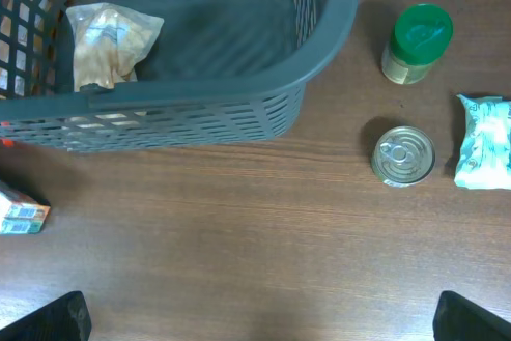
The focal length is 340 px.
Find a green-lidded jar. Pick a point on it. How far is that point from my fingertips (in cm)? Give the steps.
Where the fingertips would meet: at (262, 309), depth: about 9.5 cm
Green-lidded jar: at (422, 34), depth: about 39.1 cm
Ahead = object depth - fingertip depth = 39.1 - 9.5 = 29.6 cm
Right of the fingertips: about 18.6 cm
Down from the fingertips: about -21.1 cm
Total distance = sqrt(ahead^2 + right^2 + down^2) = sqrt(29.6^2 + 18.6^2 + (-21.1)^2) = 40.8 cm
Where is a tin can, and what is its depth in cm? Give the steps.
Location: (403, 155)
Edges: (381, 178), (425, 134)
Span in the image = sqrt((425 - 381)^2 + (178 - 134)^2) = 62 px
Physical span: about 7.7 cm
Depth = focal length * physical span / span in the image = 340 * 7.7 / 62 = 42.2 cm
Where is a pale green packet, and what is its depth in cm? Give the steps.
Location: (488, 170)
Edges: (490, 188), (493, 97)
Span in the image = sqrt((493 - 490)^2 + (188 - 97)^2) = 91 px
Physical span: about 11.7 cm
Depth = focal length * physical span / span in the image = 340 * 11.7 / 91 = 43.7 cm
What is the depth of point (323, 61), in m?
0.205
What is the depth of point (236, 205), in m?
0.482
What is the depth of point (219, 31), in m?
0.492
